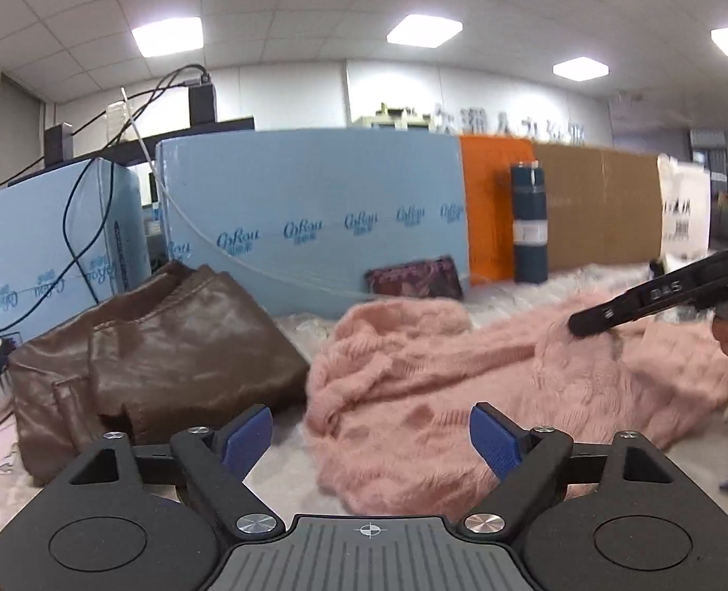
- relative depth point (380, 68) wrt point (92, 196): 3.58 metres.
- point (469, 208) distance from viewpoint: 0.68 metres.
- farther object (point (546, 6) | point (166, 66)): Point (166, 66).
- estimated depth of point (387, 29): 3.11 metres.
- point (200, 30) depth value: 2.51 metres.
